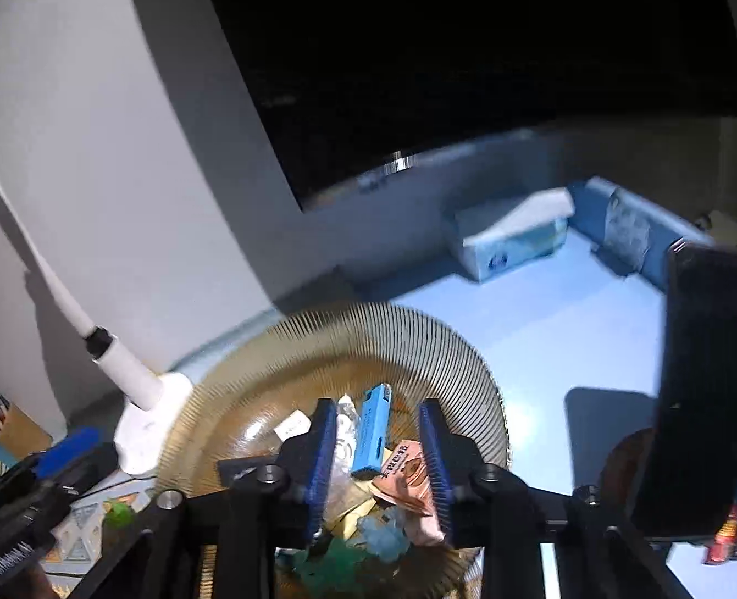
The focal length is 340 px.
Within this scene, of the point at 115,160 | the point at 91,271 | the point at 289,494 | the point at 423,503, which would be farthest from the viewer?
the point at 91,271

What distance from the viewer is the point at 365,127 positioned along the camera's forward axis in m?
0.24

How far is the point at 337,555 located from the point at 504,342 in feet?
0.76

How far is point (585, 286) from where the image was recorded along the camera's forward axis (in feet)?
1.04

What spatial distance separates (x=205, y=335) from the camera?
16.56 inches

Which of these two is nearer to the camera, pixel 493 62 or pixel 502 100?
pixel 493 62

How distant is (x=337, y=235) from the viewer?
1.298 feet

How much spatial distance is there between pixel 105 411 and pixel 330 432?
54.4 cm

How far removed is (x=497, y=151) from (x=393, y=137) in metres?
0.20

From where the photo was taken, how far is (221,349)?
1.379ft

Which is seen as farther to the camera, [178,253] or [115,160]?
[178,253]

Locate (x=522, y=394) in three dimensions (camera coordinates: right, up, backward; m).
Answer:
(0.128, -0.077, -0.253)

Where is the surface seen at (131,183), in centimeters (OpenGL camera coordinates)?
(-25.9, 13.2, -29.1)

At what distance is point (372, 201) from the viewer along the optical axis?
38.3cm

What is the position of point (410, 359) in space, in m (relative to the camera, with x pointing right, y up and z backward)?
(0.035, -0.050, -0.280)

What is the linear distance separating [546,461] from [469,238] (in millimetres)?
240

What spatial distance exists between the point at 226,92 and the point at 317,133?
14.1 centimetres

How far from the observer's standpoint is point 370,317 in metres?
0.29

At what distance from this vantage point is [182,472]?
227 millimetres

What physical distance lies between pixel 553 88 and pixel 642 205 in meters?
0.15

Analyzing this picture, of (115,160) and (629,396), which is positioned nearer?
(629,396)

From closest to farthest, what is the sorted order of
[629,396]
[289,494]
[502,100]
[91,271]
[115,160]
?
[289,494], [629,396], [502,100], [115,160], [91,271]

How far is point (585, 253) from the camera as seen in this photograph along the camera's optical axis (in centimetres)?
35.4
